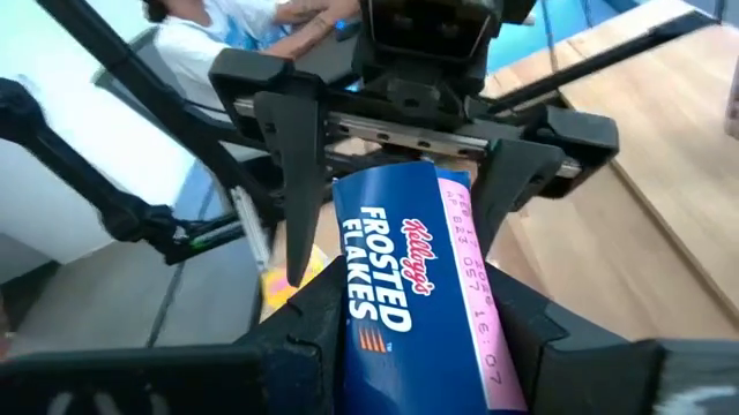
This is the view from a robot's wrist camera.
Query: distance from camera to point x=478, y=324? (in centimetres) Digits only.
Result: 7.4
Query: What's the depth of point x=91, y=146 in this frame? (in centimetres) Digits only.
Result: 259.2
Query: Is it the case that point x=104, y=278 lies farther from the camera than point x=404, y=330?
Result: Yes.
Query: What's the depth of point x=210, y=292 in this frame? (in centimetres) Digits only.
Result: 212.9
Query: Tell me the distance from the viewpoint to point x=258, y=80. (in centimetres) Digits only.
Result: 16.4
Query: How far from the camera would you say point x=398, y=50 is? (in centimetres) Digits only.
Result: 16.8
Query: How far is point x=210, y=292 away from point x=404, y=330? (in centimetres) Digits only.
Result: 231.2
